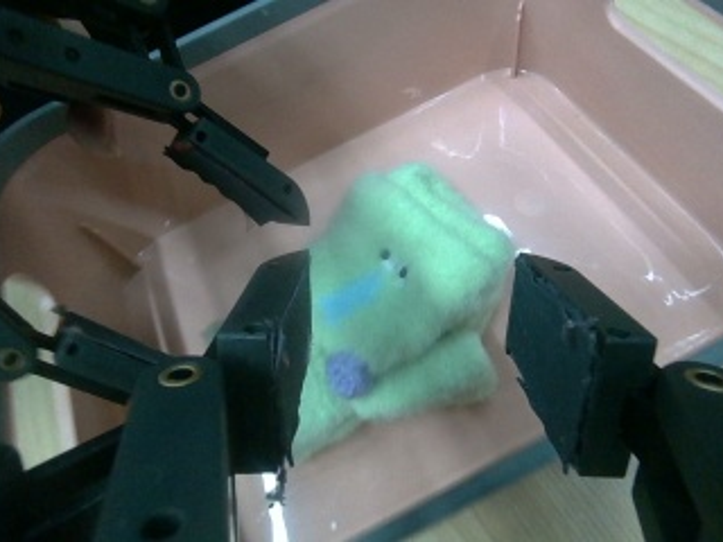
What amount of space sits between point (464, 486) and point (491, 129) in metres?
0.194

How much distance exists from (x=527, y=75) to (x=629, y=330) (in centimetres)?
22.6

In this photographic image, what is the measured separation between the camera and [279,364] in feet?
0.241

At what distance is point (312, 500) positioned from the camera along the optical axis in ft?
0.617

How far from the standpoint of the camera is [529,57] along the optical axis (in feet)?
0.837

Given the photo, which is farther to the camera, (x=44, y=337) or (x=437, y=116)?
(x=437, y=116)

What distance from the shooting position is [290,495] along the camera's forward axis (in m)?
0.191

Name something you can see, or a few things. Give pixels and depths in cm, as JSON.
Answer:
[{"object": "green cloth", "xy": [398, 306], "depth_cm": 16.9}, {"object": "pink bin", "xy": [611, 190], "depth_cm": 22.3}]

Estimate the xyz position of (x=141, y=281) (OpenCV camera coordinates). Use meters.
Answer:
(-0.112, 0.005, 0.248)

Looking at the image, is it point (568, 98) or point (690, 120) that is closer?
point (690, 120)

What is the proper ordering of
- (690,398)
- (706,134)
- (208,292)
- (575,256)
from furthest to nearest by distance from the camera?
1. (208,292)
2. (575,256)
3. (706,134)
4. (690,398)

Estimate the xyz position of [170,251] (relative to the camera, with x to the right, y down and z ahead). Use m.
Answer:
(-0.099, -0.010, 0.254)

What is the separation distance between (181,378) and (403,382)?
0.347 feet

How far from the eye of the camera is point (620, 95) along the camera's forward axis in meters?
0.216

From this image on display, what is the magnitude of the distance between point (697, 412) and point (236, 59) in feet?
0.663

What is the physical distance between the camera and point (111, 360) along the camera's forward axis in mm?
101

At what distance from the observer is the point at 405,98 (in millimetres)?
258

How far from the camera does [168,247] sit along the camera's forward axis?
0.256 m
